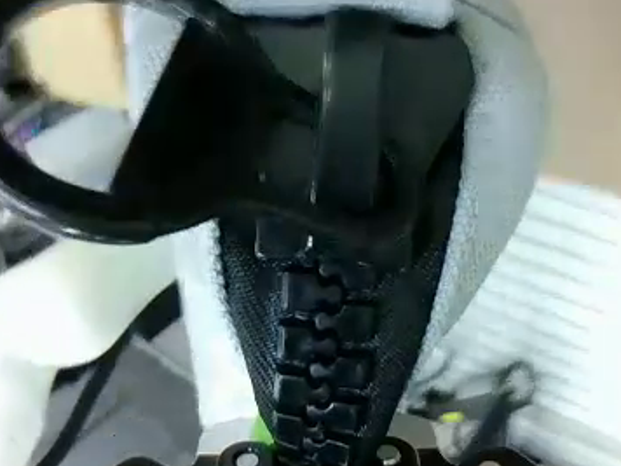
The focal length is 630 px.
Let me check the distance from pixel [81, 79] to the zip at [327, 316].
51 cm

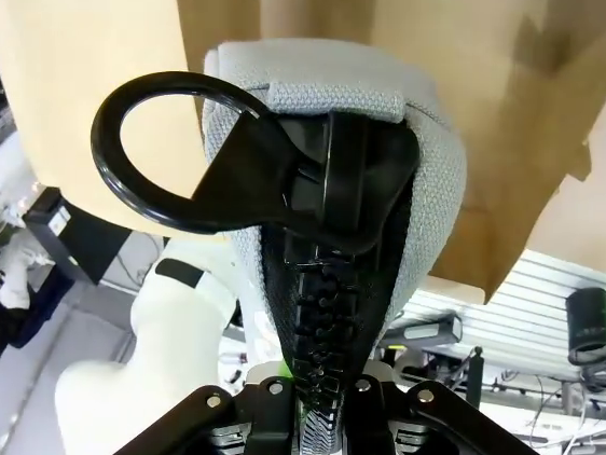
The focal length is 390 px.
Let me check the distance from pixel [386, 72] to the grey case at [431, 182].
3 cm

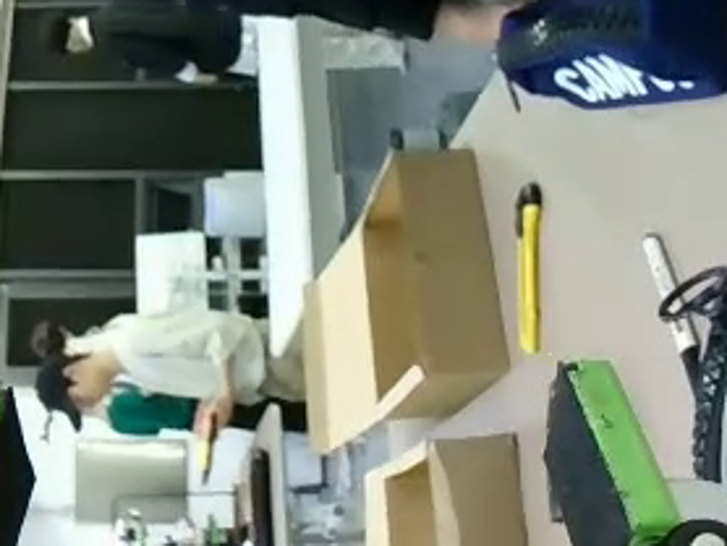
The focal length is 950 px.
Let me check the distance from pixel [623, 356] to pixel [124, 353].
263 cm

